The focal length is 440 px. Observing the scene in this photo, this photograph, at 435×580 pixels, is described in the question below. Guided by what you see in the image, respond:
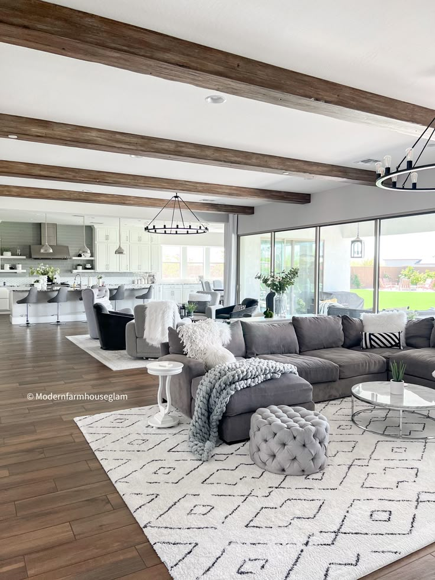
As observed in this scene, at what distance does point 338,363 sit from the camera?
463 cm

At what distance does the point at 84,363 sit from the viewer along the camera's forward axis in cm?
629

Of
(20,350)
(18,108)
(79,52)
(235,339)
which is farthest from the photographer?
(20,350)

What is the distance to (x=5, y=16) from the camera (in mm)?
2240

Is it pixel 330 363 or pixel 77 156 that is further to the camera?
pixel 77 156

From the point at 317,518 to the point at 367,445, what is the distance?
120 centimetres

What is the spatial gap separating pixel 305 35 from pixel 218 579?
9.55 feet

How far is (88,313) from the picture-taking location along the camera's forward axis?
8312 millimetres

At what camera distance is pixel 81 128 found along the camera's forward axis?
4355 millimetres

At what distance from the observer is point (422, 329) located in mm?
5367

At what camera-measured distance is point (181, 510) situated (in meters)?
2.49

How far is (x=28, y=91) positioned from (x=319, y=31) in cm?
232

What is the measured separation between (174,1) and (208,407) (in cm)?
270

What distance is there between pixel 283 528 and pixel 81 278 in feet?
38.5

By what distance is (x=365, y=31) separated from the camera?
256 cm

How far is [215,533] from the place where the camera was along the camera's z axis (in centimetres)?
228

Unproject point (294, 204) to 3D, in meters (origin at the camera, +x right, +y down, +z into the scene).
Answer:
(1.52, -1.69, 8.67)

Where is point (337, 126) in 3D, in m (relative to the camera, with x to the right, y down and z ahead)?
(1.19, -1.62, 4.34)

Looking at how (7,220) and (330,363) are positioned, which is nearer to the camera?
(330,363)

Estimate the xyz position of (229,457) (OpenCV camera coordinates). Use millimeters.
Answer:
(84, 1225, 3213)

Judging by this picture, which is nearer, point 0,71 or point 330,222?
point 0,71

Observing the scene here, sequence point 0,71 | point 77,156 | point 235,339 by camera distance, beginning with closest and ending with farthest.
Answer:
point 0,71 → point 235,339 → point 77,156

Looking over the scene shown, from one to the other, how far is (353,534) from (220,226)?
11604 millimetres
